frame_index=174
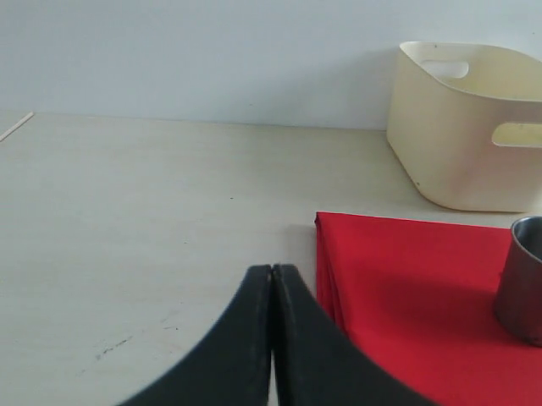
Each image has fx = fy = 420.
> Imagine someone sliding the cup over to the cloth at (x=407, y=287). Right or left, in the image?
left
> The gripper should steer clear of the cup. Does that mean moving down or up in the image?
up
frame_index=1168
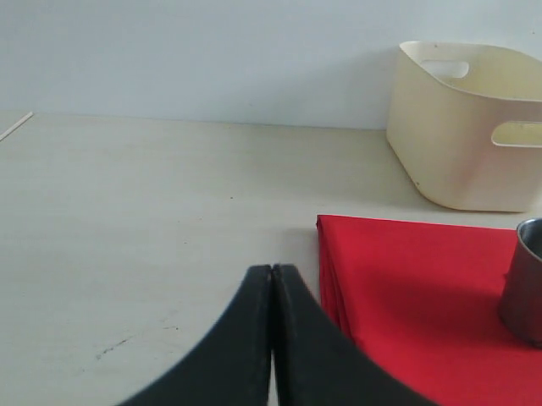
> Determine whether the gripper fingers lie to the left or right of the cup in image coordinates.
left
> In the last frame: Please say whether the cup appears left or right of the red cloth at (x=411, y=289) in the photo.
right
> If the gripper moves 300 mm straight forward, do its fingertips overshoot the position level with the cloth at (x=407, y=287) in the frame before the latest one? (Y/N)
Y
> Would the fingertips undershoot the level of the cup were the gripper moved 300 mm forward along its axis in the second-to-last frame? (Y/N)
N
